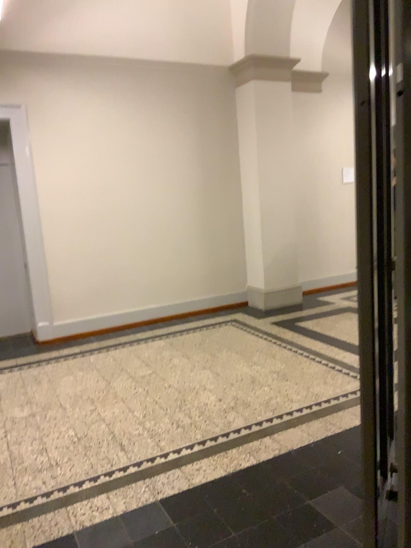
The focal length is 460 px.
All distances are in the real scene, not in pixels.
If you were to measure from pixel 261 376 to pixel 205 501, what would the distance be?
1549 mm

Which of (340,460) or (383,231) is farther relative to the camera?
(340,460)

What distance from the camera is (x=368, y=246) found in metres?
1.58

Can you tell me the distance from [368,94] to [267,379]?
2500 millimetres

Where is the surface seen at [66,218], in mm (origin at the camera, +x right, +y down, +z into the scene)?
(-1510, -542, 4980)

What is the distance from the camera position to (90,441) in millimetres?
2795

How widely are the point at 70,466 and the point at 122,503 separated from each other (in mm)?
499

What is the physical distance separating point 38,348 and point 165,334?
1.33m

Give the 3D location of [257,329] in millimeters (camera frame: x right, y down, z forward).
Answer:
(558, 658, 4863)

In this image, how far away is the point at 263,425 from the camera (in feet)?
9.32

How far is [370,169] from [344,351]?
2.77 metres

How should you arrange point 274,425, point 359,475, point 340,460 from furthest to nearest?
point 274,425
point 340,460
point 359,475

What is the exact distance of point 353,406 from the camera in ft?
9.94

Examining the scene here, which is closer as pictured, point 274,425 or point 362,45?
point 362,45

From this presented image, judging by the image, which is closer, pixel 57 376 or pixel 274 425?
pixel 274 425

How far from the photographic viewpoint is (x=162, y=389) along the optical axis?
137 inches

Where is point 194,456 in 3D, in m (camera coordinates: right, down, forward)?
(-0.05, 1.05, 2.55)

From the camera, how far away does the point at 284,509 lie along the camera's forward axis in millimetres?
2061

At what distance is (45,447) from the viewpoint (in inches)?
109

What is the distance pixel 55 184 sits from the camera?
4961 mm

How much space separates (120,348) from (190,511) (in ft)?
8.56

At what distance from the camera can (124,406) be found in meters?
3.24

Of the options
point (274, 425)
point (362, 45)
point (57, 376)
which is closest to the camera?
point (362, 45)
